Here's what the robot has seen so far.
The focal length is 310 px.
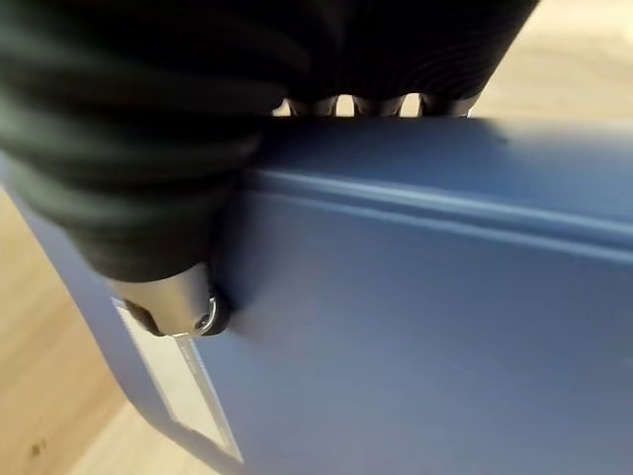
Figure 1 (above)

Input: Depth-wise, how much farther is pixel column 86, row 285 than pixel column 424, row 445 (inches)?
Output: 1.7
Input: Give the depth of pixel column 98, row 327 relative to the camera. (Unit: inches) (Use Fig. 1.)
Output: 6.0
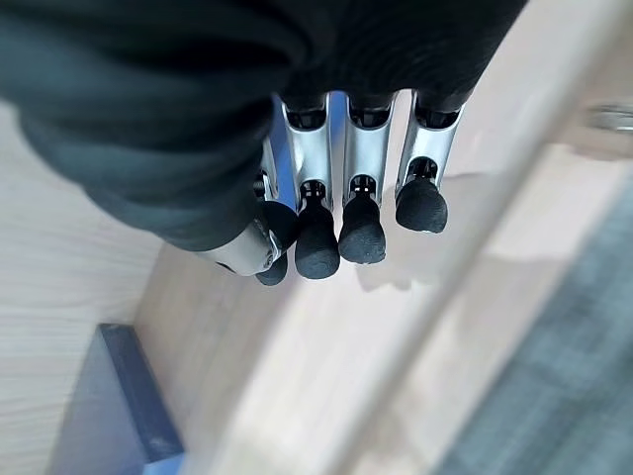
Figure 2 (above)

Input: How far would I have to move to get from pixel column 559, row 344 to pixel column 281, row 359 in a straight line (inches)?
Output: 18.8
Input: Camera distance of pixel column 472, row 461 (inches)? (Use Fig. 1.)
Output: 3.3
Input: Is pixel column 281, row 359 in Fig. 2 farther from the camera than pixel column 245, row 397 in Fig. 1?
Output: Yes
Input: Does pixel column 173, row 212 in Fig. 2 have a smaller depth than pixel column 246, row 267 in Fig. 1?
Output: Yes
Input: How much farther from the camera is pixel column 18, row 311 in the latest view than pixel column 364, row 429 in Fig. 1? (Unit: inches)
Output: 9.6
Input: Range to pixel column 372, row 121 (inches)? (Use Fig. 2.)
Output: 4.5
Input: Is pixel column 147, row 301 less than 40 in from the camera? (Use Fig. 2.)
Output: Yes
